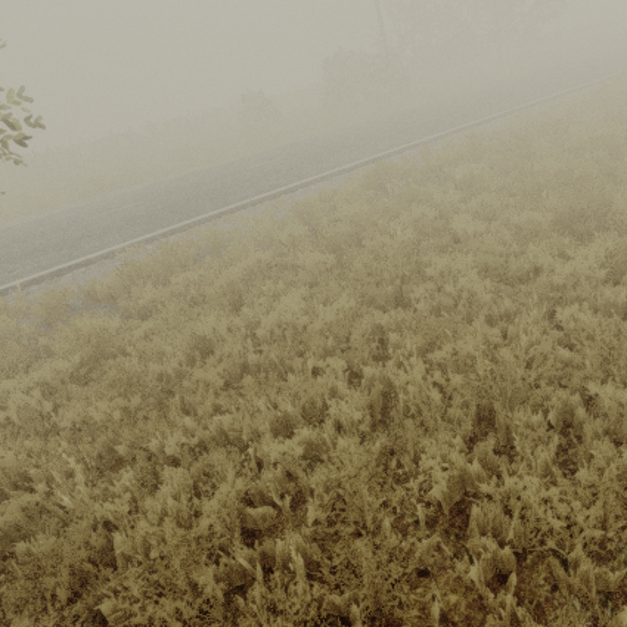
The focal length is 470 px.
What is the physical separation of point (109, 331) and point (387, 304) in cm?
392

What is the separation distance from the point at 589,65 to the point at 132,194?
22.9 meters

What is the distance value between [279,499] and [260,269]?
4.76m

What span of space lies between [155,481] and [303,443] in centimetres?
146

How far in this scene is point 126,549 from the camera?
3.99 m

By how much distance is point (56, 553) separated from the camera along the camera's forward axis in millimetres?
3984

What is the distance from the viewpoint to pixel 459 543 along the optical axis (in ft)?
11.6

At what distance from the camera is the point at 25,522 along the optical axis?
4.62 meters

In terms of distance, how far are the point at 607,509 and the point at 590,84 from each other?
67.4 ft

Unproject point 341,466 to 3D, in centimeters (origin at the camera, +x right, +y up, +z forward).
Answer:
(24, -115, 381)

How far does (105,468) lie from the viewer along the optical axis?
5305mm

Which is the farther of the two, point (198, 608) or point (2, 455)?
point (2, 455)

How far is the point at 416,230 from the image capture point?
7.73 metres

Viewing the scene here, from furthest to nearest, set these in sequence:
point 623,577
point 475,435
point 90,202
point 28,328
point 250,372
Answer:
point 90,202 > point 28,328 > point 250,372 > point 475,435 > point 623,577

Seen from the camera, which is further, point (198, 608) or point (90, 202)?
point (90, 202)

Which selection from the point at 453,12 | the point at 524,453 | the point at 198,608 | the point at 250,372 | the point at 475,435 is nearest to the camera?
the point at 198,608

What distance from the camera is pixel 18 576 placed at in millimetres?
4451

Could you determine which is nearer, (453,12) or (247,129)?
(247,129)

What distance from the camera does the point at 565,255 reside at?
596 centimetres

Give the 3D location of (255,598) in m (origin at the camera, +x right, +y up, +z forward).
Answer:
(-0.33, -1.75, 3.28)

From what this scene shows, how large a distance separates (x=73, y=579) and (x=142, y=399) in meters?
1.91

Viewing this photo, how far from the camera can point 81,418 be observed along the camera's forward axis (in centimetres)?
562

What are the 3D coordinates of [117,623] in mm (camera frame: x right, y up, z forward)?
(-1331, -2114, 3796)
